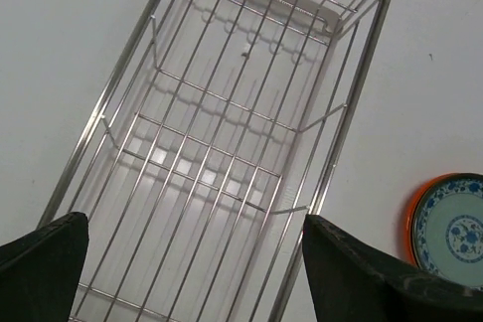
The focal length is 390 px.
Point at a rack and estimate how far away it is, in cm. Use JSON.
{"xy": [207, 152], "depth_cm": 41.1}
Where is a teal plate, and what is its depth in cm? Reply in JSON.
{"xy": [471, 227], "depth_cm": 44.0}
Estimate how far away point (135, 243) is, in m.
0.389
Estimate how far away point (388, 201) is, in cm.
44.7
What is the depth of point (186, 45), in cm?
43.1
